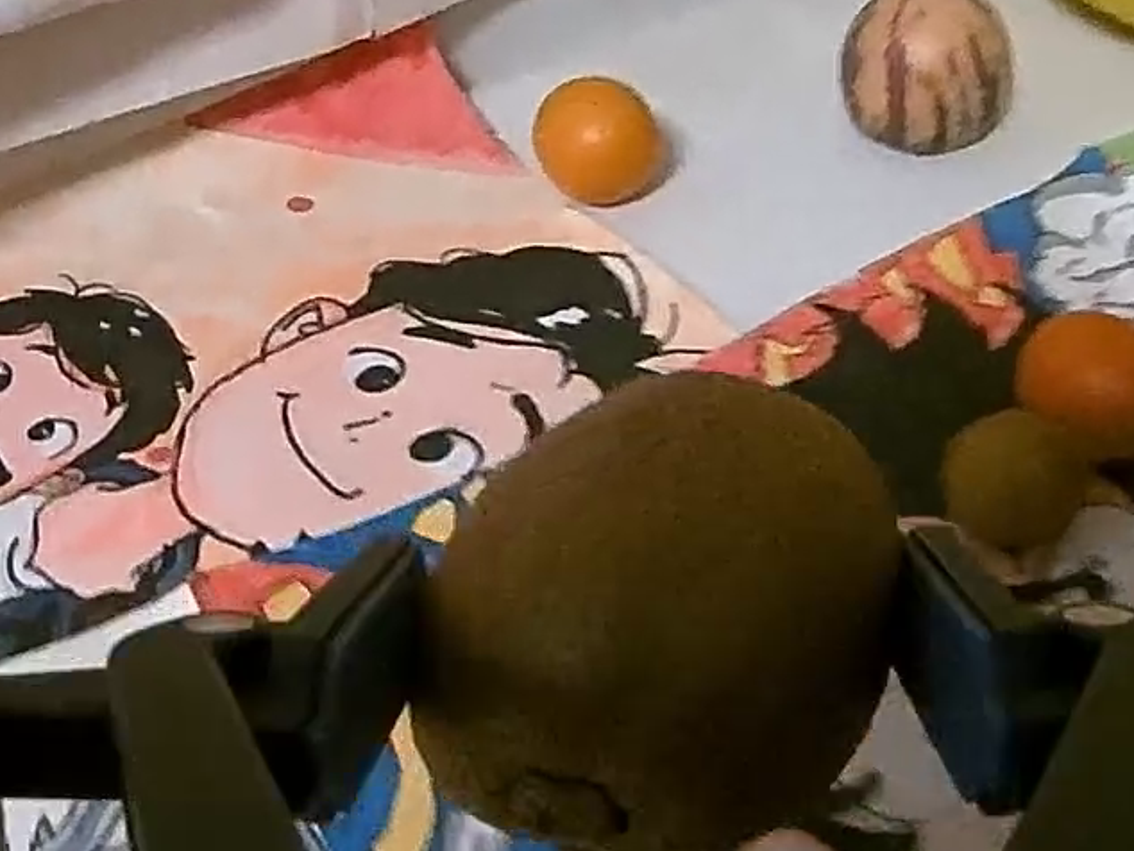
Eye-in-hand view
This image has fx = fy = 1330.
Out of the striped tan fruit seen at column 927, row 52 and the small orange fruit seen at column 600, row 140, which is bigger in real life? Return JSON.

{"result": "striped tan fruit"}

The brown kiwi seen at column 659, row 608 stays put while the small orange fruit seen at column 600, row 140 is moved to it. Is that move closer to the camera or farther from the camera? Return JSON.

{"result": "closer"}

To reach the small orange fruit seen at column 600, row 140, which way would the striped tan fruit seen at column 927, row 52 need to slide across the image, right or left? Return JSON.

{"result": "left"}

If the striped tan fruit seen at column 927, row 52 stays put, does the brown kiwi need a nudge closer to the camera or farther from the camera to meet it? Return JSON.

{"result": "farther"}

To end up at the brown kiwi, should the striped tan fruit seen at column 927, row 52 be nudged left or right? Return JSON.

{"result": "left"}

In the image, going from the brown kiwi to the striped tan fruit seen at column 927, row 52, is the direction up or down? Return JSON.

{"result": "up"}

